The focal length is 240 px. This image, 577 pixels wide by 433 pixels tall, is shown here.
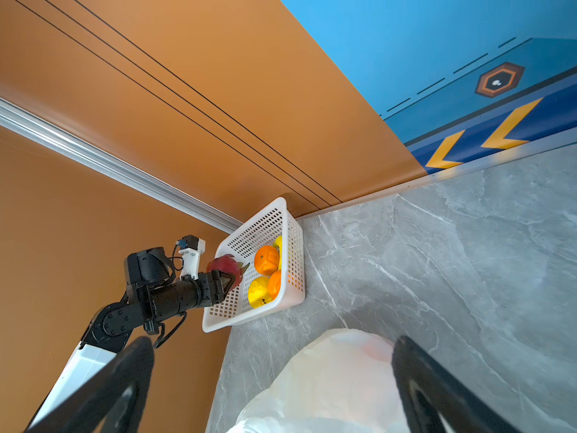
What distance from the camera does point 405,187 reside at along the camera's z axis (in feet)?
1.67

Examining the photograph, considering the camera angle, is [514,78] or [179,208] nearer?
[514,78]

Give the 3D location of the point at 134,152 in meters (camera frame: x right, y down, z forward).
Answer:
(-0.411, -0.159, 0.615)

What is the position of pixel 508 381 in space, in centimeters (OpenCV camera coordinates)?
(24.6, 17.3, 29.7)

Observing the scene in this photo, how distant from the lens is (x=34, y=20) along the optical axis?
0.34 meters

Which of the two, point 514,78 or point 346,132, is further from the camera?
point 346,132

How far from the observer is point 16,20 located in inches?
13.75

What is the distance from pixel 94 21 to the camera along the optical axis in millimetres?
332

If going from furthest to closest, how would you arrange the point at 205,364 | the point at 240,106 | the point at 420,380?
the point at 205,364 → the point at 240,106 → the point at 420,380

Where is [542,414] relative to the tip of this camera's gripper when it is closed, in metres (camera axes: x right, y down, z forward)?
(0.265, 0.140, 0.177)

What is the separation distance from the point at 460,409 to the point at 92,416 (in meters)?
0.10

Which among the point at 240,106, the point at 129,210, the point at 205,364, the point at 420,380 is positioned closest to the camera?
the point at 420,380

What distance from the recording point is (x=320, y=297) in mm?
544

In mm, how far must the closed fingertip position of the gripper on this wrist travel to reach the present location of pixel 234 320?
516

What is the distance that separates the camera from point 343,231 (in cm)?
56.7

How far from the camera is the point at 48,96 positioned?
48.5 cm

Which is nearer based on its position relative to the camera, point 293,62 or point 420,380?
point 420,380

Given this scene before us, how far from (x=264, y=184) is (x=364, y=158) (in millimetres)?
262

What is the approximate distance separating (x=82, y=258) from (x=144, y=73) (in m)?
0.47

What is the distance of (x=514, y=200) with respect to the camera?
359mm

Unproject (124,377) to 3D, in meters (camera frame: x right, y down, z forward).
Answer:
(-0.053, 0.048, 0.075)

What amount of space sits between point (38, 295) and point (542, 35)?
952 millimetres

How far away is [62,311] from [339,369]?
638mm

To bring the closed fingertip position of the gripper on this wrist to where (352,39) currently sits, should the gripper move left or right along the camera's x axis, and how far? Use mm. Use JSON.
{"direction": "right", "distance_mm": 88}

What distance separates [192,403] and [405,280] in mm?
671

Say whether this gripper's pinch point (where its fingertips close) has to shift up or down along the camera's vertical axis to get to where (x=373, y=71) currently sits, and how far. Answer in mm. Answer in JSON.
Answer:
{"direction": "up", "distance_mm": 235}

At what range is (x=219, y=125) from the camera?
0.47m
